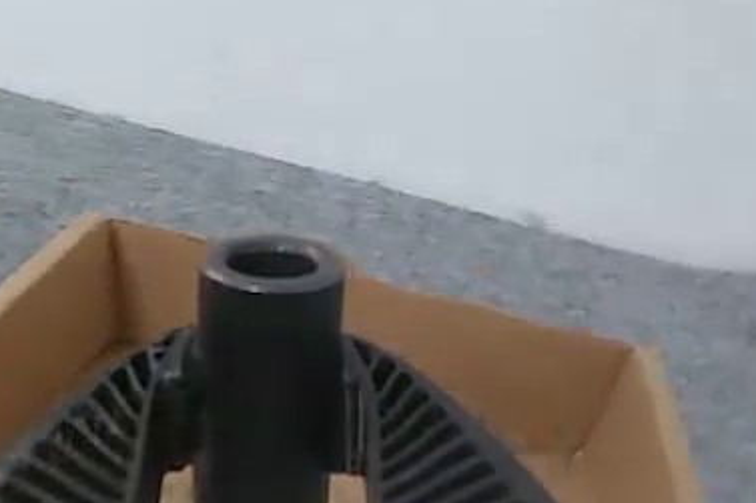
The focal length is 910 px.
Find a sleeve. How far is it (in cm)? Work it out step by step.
Pixel: (267, 327)
Opposite edges: (202, 388), (344, 385)
Apparent size = sqrt((344 - 202)^2 + (388 - 385)^2) = 142 px
Physical size ≈ 1.9 cm
Depth = focal length * physical size / apparent size = 910 * 1.9 / 142 = 12.2 cm
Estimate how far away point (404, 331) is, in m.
0.275
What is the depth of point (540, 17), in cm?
37.2
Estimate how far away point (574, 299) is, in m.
0.374
